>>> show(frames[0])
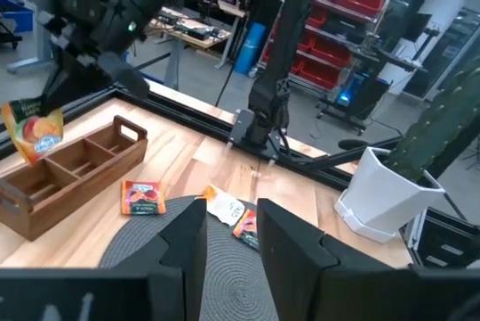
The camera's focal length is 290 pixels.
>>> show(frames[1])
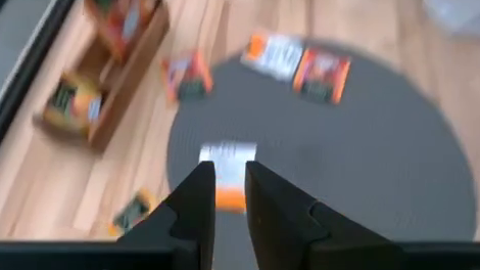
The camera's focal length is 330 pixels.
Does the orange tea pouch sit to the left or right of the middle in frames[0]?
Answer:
left
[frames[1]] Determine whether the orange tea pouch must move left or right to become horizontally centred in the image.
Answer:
left
